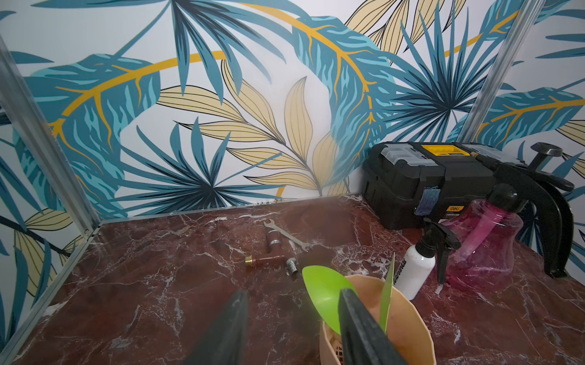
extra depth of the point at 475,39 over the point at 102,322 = 24.8cm.
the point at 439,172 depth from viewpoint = 50.7cm.
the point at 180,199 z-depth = 59.2cm.
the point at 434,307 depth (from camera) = 41.5cm.
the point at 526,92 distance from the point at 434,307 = 65.5cm.
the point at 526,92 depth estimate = 60.0cm.
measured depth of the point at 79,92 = 42.1cm.
